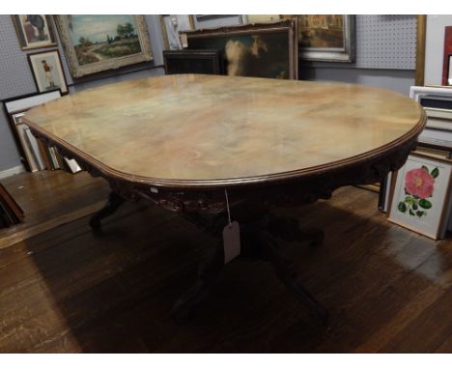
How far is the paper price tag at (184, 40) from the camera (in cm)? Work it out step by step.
Opposite edges: (183, 33), (185, 48)
Actual span ≈ 13.8 cm
Span in pixels = √((185 − 183)² + (48 − 33)²) = 15 px
Focal length ≈ 400 px
Distance from the camera = focal length × actual span / span in pixels = 400 × 13.8 / 15 = 368.0 cm
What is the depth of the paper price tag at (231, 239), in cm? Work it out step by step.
Opposite edges: (230, 222), (233, 259)
Actual span ≈ 12.8 cm
Span in pixels = √((233 − 230)² + (259 − 222)²) = 37 px
Distance from the camera = focal length × actual span / span in pixels = 400 × 12.8 / 37 = 138.4 cm
